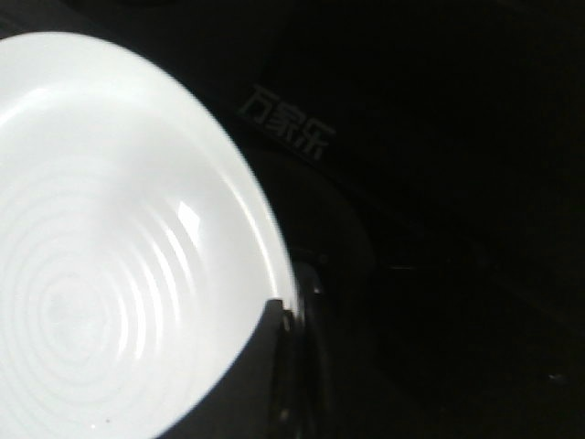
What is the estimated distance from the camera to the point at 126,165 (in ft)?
0.524

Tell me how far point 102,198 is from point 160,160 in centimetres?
2.8

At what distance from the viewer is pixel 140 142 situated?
0.513 feet

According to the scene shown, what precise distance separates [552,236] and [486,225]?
0.072 feet

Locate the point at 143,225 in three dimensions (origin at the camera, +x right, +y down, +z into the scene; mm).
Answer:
(-51, 6, 158)

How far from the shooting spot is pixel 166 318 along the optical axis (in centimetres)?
15.6

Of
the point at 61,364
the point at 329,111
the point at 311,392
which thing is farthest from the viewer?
the point at 329,111

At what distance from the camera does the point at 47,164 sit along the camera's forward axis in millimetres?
168

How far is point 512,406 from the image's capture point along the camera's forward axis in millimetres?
160

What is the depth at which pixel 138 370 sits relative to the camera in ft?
0.518

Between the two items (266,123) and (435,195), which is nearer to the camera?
(435,195)

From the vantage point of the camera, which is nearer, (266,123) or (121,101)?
(121,101)

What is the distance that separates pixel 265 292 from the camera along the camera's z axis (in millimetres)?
135

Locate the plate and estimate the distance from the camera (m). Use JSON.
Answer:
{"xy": [91, 274], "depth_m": 0.164}

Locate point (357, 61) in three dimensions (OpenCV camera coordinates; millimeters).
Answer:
(29, -63, 193)

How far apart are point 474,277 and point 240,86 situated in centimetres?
13.0

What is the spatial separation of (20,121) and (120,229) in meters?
0.056

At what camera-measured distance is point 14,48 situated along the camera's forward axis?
15.5 centimetres
